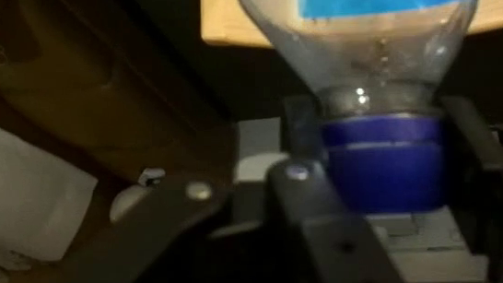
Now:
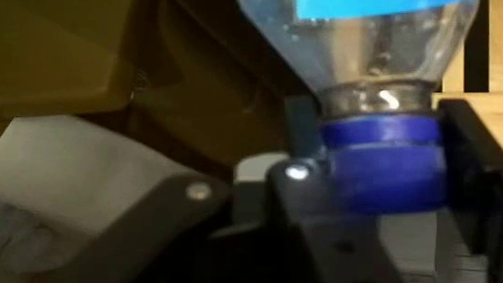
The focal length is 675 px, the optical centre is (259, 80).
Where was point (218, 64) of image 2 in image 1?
[76, 41]
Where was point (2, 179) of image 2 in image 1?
out of view
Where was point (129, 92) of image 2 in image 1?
out of view
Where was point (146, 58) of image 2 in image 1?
[4, 31]
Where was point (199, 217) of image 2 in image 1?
on the gripper
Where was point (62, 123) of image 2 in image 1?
out of view
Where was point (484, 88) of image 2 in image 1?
out of view
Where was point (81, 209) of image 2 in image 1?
out of view
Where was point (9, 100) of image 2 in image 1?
out of view
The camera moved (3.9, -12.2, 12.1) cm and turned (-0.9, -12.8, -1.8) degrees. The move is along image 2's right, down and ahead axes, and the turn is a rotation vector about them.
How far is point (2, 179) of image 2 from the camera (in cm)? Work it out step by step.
Match in image 1: out of view, so can't triangulate
Estimated depth ~ 201.5 cm
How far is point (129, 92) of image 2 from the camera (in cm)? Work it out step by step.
Match in image 1: out of view, so can't triangulate
Estimated depth ~ 163.4 cm
